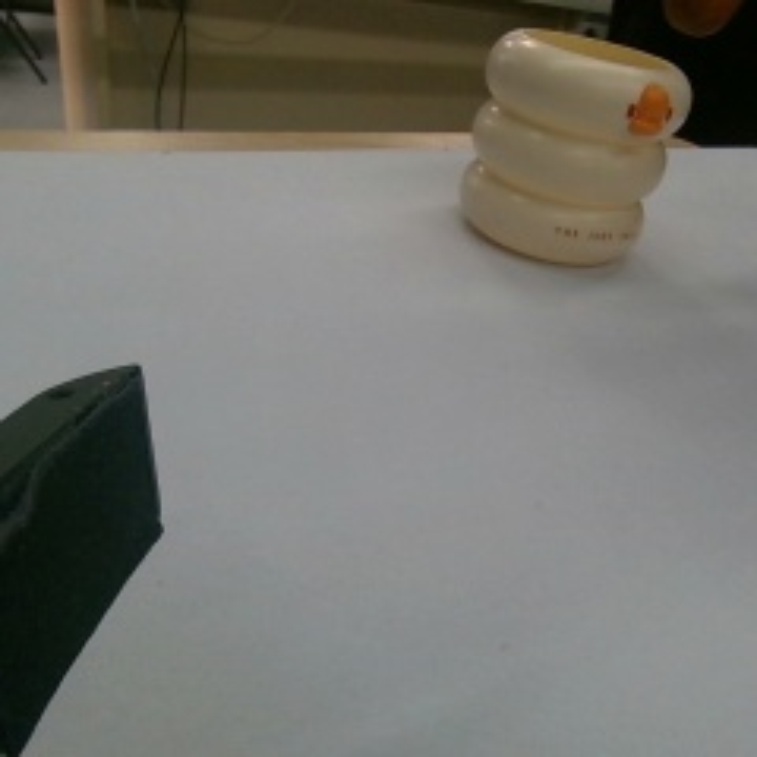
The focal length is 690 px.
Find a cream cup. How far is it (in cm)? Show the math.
Pixel: (600, 175)
Edges: (473, 138), (657, 183)
Apparent size = √((657 - 473)² + (183 - 138)²) = 189 px
True size ≈ 9.6 cm
Depth = focal length × true size / apparent size = 690 × 9.6 / 189 = 35.0 cm
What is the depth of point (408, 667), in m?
0.158
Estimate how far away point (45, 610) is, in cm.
6.7
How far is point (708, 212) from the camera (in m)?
0.487
